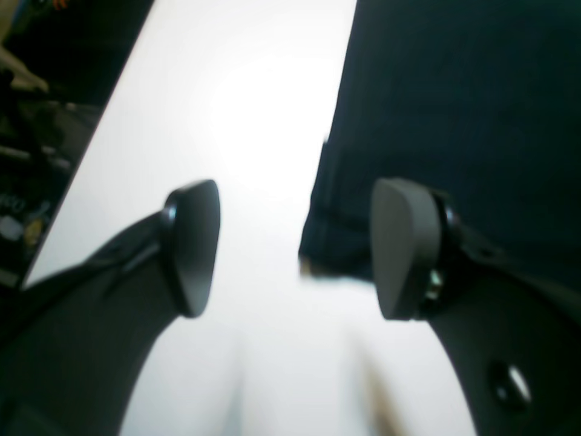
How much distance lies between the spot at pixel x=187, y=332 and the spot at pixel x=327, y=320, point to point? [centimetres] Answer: 10.6 centimetres
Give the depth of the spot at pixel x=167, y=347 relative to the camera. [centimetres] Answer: 24.8 centimetres
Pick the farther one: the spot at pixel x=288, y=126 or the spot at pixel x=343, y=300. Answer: the spot at pixel x=288, y=126
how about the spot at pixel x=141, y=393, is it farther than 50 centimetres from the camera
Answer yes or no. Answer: no
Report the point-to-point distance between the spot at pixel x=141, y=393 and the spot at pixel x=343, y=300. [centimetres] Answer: 16.4 centimetres
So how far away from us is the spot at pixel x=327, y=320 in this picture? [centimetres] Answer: 22.2 centimetres
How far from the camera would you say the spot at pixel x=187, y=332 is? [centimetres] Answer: 24.8 centimetres
